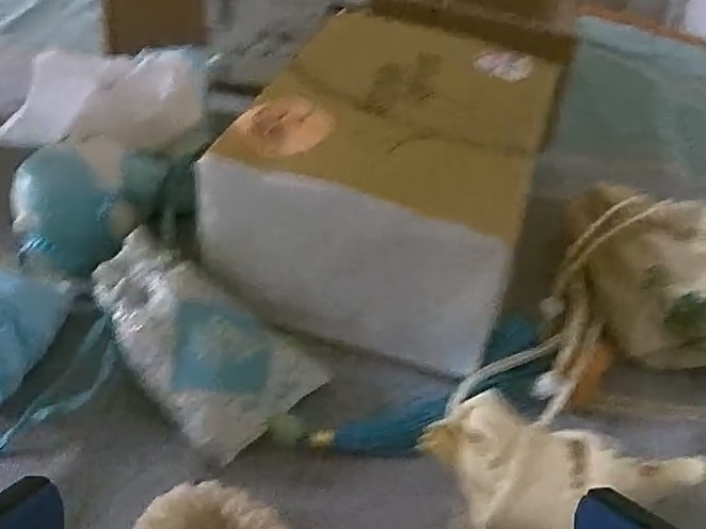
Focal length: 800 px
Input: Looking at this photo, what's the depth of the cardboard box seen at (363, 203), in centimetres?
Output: 22.1 centimetres.
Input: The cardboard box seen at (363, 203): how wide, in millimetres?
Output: 93 millimetres.
